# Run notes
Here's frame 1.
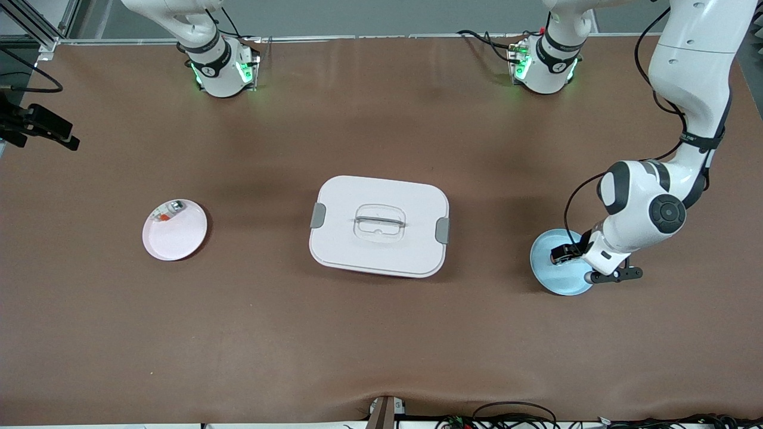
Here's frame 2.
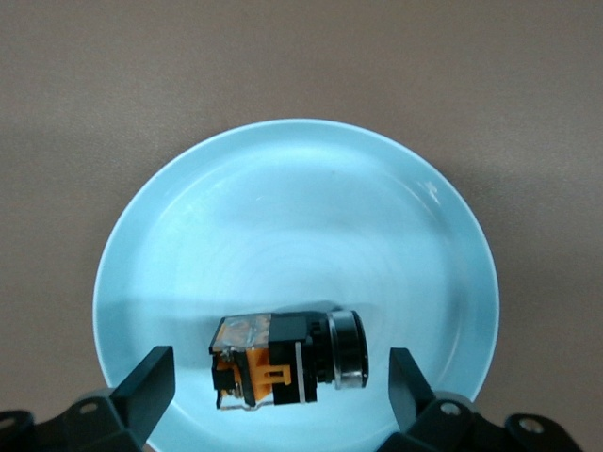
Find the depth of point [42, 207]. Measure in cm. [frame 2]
17.3 centimetres
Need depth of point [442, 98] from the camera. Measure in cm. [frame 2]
17.5 centimetres
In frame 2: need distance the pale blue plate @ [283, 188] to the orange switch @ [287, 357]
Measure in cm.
7.5 centimetres
